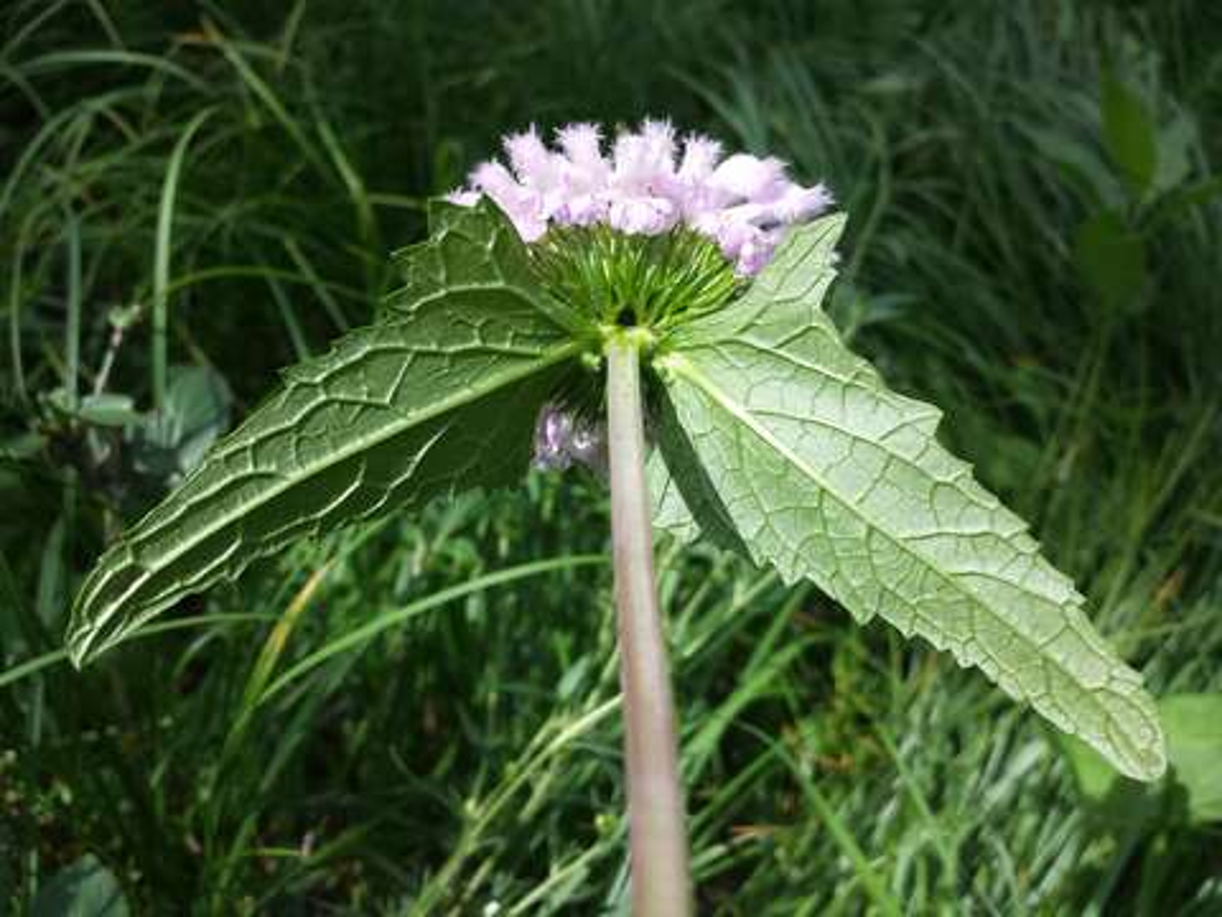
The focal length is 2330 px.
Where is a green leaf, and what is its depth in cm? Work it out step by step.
Position in the image: (879, 503)
Edges: (691, 324), (1159, 773)
Span in pixels = sqrt((1159 - 691)^2 + (773 - 324)^2) = 649 px
True span ≈ 9.0 cm
Distance = focal length * true span / span in pixels = 2330 * 9.0 / 649 = 32.3 cm
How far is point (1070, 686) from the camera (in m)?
0.311
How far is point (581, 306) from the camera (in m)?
0.340
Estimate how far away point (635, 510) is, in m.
0.313
